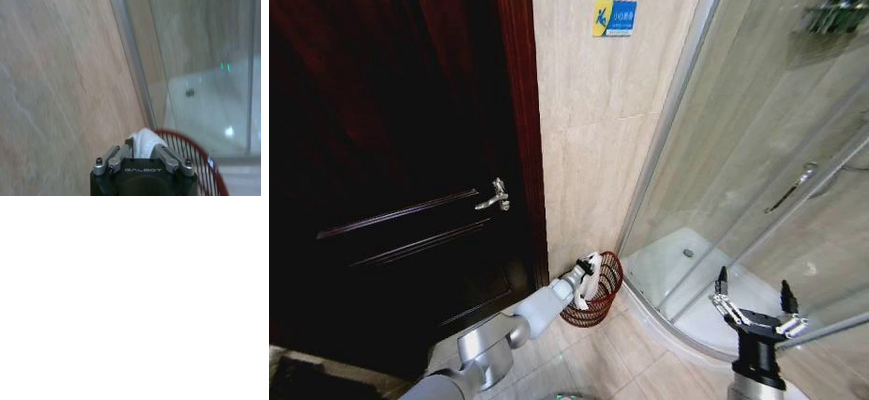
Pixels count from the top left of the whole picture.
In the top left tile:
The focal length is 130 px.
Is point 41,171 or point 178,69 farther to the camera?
point 178,69

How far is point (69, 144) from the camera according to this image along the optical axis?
0.835ft

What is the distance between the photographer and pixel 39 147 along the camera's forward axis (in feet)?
0.672

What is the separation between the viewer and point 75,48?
288mm

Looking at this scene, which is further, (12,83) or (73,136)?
(73,136)

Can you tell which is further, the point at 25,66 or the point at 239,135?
the point at 239,135

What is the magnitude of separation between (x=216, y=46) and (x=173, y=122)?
26.9 cm

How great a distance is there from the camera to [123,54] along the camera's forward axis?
49.6cm

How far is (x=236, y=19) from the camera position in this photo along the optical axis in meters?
0.398

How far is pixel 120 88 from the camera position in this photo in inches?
17.90

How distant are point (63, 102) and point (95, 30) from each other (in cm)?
18.4

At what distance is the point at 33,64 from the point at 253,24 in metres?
0.560

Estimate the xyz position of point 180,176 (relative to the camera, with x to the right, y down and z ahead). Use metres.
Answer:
(0.042, 0.051, 0.117)

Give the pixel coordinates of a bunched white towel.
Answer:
(144, 142)

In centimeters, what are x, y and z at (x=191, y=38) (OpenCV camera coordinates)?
(20.0, -15.4, 44.9)

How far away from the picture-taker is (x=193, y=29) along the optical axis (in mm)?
438

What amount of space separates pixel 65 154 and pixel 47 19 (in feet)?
0.606

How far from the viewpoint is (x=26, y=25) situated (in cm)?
20.4
